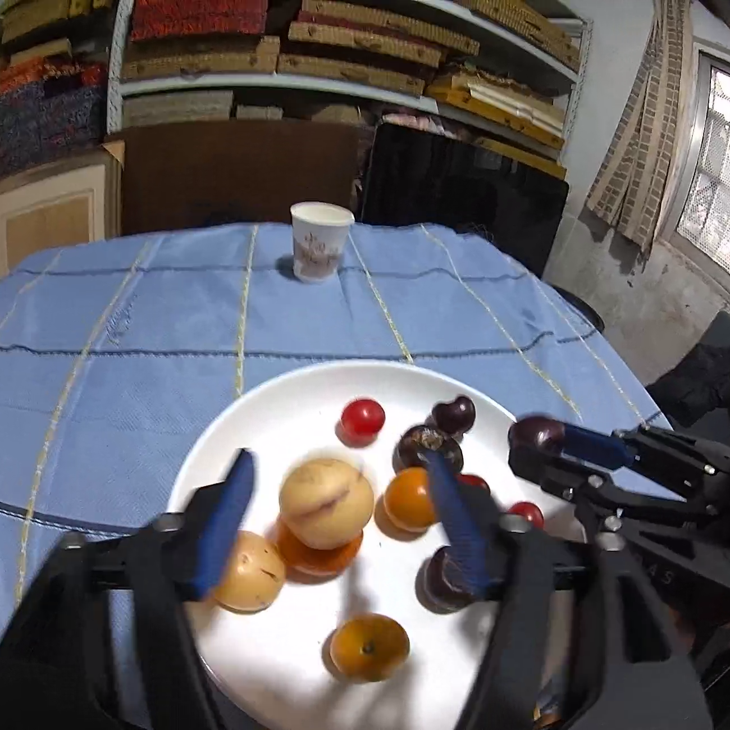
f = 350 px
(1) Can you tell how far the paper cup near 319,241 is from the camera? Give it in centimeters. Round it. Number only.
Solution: 37
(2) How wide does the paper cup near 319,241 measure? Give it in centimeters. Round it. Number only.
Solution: 6
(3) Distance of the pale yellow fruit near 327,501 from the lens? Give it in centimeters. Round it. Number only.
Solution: 14
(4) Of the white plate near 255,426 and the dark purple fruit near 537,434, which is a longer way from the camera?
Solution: white plate
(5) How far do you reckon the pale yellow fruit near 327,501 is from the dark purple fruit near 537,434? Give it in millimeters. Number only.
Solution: 107
